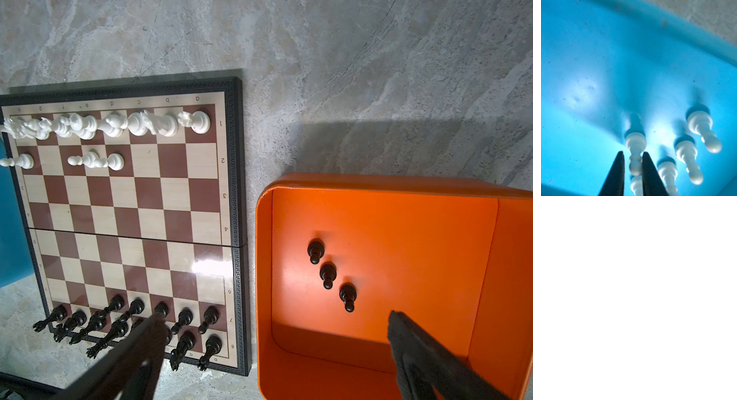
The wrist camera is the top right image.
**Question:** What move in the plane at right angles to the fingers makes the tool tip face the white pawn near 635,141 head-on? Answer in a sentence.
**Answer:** The move is 0.3 centimetres right and 0.9 centimetres up.

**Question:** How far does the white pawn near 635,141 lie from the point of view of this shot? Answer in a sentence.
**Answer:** It's roughly 9.6 centimetres from the lens.

